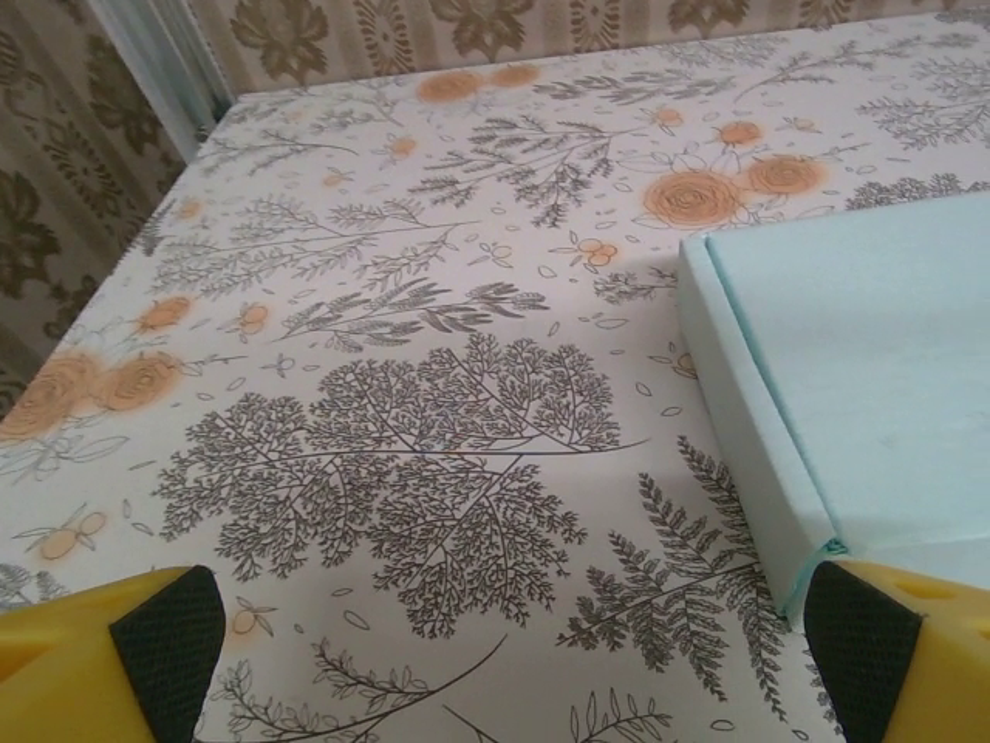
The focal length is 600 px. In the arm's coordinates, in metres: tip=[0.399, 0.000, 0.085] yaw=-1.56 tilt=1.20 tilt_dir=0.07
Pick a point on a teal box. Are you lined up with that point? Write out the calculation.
Teal box: pixel (837, 332)
Spot straight below the gripper: (550, 707)
Offset right in the image ≈ 0.081 m
Offset up in the image ≈ 0.071 m
Image right, in the arm's axes = (cos(yaw), sin(yaw)) = (cos(-1.56), sin(-1.56)) = (0.011, -1.000)
Image up, in the arm's axes = (-sin(yaw), cos(yaw)) = (1.000, 0.011)
Move = offset right * image right + offset up * image up = 0.081 * (0.011, -1.000) + 0.071 * (1.000, 0.011) = (0.072, -0.080) m
New position = tip + move = (0.399, 0.000) + (0.072, -0.080) = (0.471, -0.080) m
Length of the move = sqrt(0.072^2 + (-0.080)^2) = 0.108 m
Lined up (within 0.02 m)? 0.108 >= 0.02, so no
